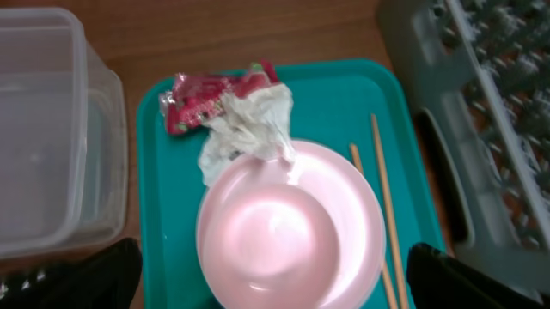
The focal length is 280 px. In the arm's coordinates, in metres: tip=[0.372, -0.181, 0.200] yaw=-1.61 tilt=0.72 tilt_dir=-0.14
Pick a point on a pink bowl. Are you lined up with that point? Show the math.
Pink bowl: at (270, 261)
Going straight down, the gripper lands at: (256, 236)
Offset right in the picture ≈ 0.015 m
Offset up in the picture ≈ -0.023 m
Picture right, in the arm's axes = (cos(yaw), sin(yaw)) = (cos(-1.61), sin(-1.61)) = (-0.039, -0.999)
Picture up, in the arm's axes = (-sin(yaw), cos(yaw)) = (0.999, -0.039)
Move = offset right * picture right + offset up * picture up = 0.015 * (-0.039, -0.999) + (-0.023) * (0.999, -0.039) = (-0.024, -0.014) m
Goal = tip + move = (0.372, -0.181) + (-0.024, -0.014) = (0.348, -0.195) m
Length of the move = sqrt((-0.024)^2 + (-0.014)^2) = 0.028 m
Lined up (within 0.02 m)? 0.028 >= 0.02, so no
